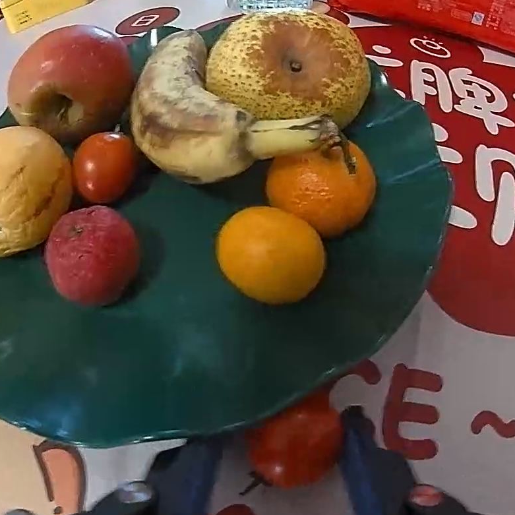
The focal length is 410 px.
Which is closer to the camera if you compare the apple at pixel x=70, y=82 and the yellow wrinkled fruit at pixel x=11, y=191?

the yellow wrinkled fruit

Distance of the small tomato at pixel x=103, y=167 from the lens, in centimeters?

14.2 cm

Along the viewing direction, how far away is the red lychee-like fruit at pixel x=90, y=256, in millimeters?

121 mm

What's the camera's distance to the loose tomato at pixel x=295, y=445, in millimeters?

107 mm

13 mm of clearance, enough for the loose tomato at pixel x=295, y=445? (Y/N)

N

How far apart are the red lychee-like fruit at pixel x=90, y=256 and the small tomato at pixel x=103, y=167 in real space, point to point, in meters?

0.045 m

